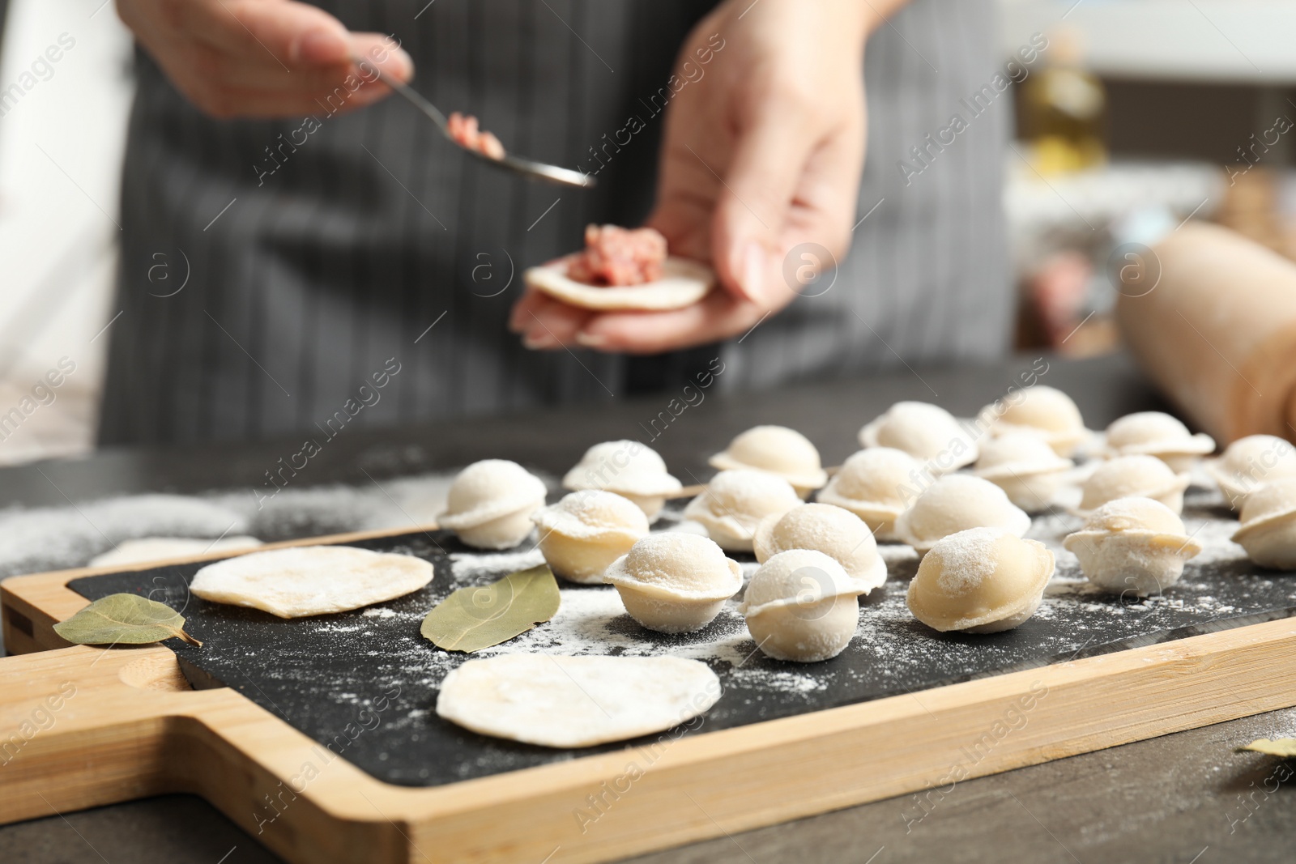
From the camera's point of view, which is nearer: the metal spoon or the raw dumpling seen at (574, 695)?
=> The raw dumpling, by the look of it.
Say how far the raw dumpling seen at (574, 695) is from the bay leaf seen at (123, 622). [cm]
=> My estimate is 12.8 centimetres.
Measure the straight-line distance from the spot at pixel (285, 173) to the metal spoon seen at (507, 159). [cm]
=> Around 14.2 centimetres.
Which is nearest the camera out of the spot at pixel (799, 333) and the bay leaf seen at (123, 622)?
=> The bay leaf seen at (123, 622) is the nearer one.
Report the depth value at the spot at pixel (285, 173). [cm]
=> It's 82.0 centimetres away.
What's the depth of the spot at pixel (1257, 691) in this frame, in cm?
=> 49.5 centimetres, roughly.
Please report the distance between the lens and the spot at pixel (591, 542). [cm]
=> I'd estimate 53.7 centimetres.
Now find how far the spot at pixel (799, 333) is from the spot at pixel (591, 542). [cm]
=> The distance is about 35.3 centimetres.
